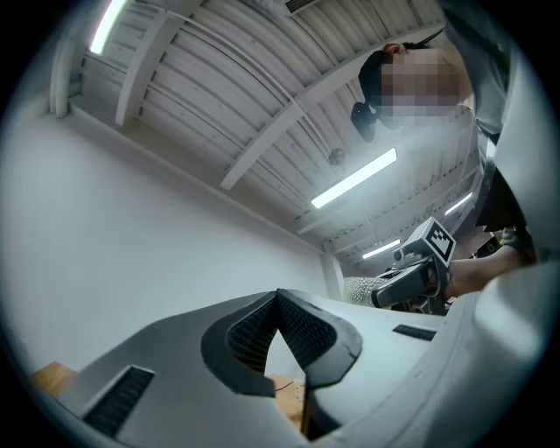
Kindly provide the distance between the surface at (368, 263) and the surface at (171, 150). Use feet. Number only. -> 20.1
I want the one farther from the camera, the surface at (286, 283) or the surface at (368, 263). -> surface at (368, 263)
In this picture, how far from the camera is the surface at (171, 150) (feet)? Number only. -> 4.0
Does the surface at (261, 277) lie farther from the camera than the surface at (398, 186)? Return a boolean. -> False
